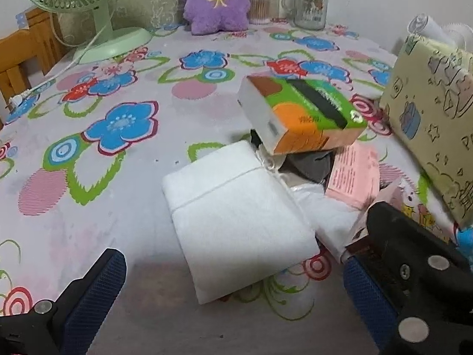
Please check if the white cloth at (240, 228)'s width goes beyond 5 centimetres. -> yep
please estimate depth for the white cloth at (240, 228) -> 0.14 metres
